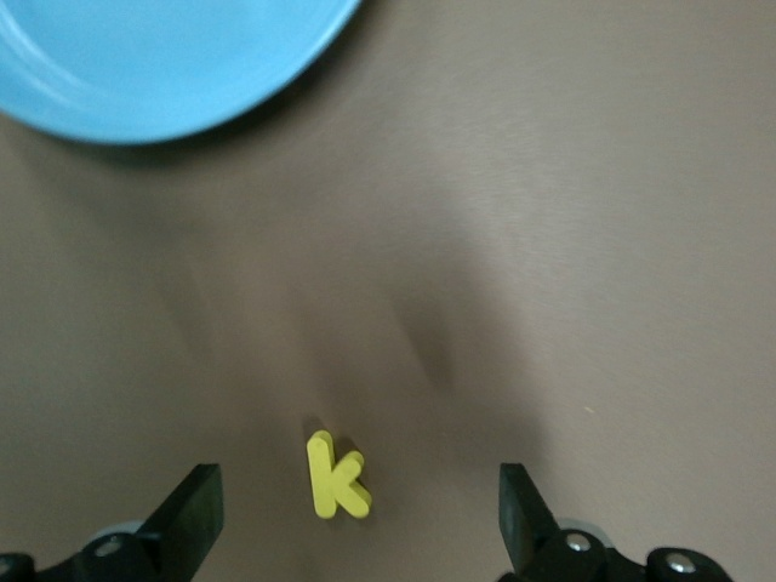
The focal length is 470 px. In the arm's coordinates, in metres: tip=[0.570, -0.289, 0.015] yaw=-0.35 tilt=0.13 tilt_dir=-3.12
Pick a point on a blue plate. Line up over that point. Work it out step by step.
Blue plate: pixel (112, 72)
Going straight down, the gripper lands at: (373, 442)
Gap right in the picture ≈ -0.093 m
Gap up in the picture ≈ 0.145 m
Picture right, in the arm's axes = (cos(yaw), sin(yaw)) = (cos(-0.35), sin(-0.35)) = (0.939, -0.343)
Picture up, in the arm's axes = (-sin(yaw), cos(yaw)) = (0.343, 0.939)
Move = gap right × picture right + gap up × picture up = -0.093 × (0.939, -0.343) + 0.145 × (0.343, 0.939) = (-0.038, 0.168) m
Goal = tip + move = (0.570, -0.289) + (-0.038, 0.168) = (0.532, -0.121) m
Length of the move = √((-0.038)² + 0.168²) = 0.172 m
Lined up already (within 0.02 m)? 0.172 ≥ 0.02, so no
